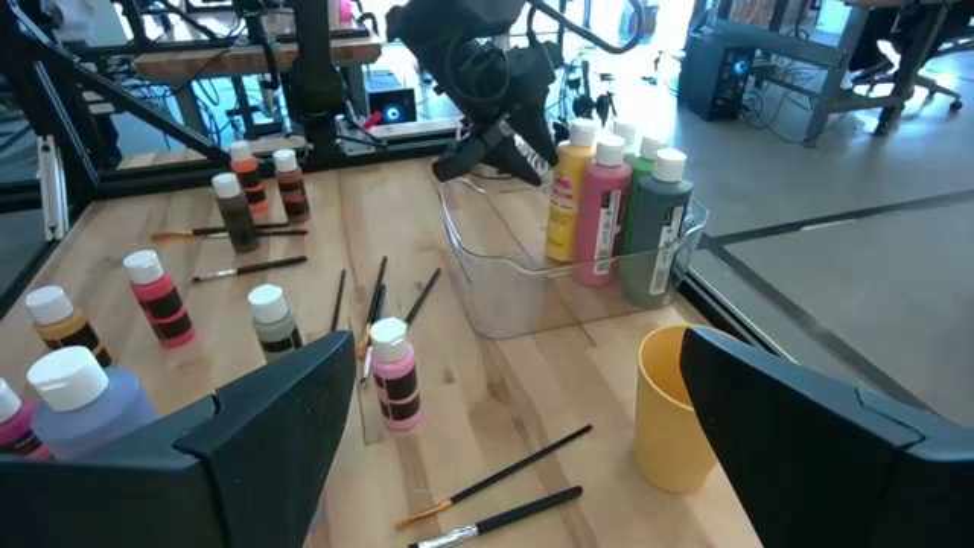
Input: How long is a straight line from the fingertips to the yellow paint bottle seen at (x=576, y=151)? (Unit: cm) A rough figure will do.
Output: 45cm.
Input: How far should the fingers shift up or down, in the wrist frame, to be in line with the white cap seen at (x=66, y=375)? (Unit: cm) A rough figure will do.
Output: Down by 8cm.
Input: For alignment with the white cap seen at (x=66, y=375), would you move the gripper left or right?
Output: Left.
